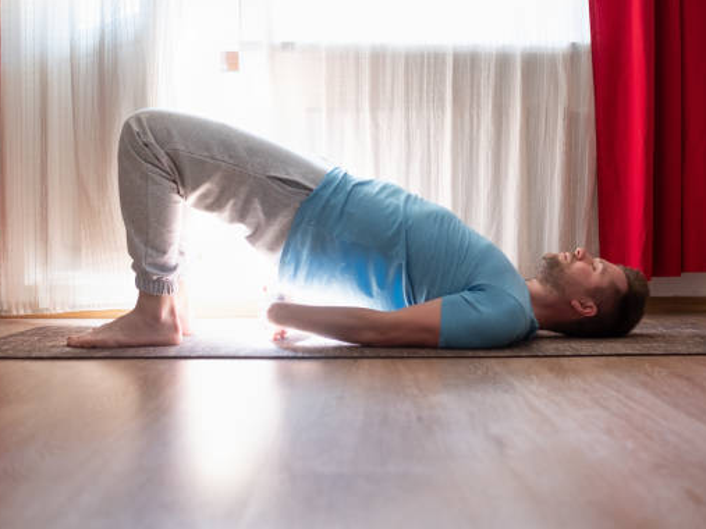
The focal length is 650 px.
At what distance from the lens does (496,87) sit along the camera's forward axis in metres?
2.52

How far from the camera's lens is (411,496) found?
683 millimetres

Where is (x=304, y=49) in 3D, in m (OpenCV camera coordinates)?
(-0.19, -0.83, 2.49)

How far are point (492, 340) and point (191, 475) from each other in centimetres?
100

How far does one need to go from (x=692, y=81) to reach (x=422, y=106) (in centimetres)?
105

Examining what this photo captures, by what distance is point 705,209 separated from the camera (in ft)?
8.15

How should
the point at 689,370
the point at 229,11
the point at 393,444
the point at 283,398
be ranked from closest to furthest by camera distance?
the point at 393,444 < the point at 283,398 < the point at 689,370 < the point at 229,11

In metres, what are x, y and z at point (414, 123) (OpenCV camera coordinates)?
(0.24, -0.55, 2.50)

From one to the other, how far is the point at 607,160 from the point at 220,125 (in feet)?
5.24

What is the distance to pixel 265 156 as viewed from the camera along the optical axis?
1600 mm

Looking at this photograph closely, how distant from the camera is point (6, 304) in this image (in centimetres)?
251

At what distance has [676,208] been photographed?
2483 mm

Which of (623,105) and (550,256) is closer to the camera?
(550,256)

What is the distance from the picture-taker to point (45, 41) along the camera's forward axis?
2.47 metres

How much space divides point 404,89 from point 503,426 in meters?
1.80

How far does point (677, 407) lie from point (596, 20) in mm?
1883

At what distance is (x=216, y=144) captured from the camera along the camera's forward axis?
1.59 metres

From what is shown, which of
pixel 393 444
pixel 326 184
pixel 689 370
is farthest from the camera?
pixel 326 184

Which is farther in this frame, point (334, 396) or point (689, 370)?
point (689, 370)

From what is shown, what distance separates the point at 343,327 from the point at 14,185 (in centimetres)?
162

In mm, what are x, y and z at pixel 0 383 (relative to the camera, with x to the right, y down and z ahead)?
(-691, 234, 1274)

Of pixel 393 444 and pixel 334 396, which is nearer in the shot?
pixel 393 444

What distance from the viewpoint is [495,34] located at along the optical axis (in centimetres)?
251
